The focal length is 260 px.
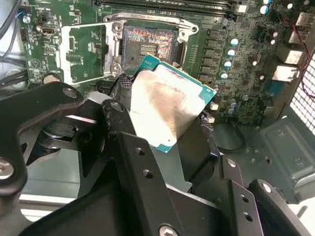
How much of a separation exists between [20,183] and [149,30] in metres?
0.25

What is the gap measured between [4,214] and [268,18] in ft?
0.98

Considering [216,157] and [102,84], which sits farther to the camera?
[102,84]

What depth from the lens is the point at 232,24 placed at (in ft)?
0.93

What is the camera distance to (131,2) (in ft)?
0.87

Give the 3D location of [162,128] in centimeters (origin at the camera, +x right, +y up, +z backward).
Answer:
(0.3, -0.6, -15.3)

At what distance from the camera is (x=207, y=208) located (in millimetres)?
88

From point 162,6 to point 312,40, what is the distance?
0.15 metres

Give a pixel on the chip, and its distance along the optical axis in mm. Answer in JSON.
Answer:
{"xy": [167, 106], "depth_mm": 145}

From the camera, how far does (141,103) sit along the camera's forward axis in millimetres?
144

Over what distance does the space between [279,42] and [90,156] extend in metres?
0.27

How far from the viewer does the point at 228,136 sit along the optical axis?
336mm

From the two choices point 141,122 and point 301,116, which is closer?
point 141,122

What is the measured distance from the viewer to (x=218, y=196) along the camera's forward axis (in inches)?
3.85

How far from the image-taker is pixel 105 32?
0.934 ft

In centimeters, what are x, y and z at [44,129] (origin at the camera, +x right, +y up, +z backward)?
(-4.4, -0.5, -9.8)

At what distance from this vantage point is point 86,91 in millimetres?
325

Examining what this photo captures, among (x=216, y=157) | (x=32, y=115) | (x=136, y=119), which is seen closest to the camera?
(x=32, y=115)
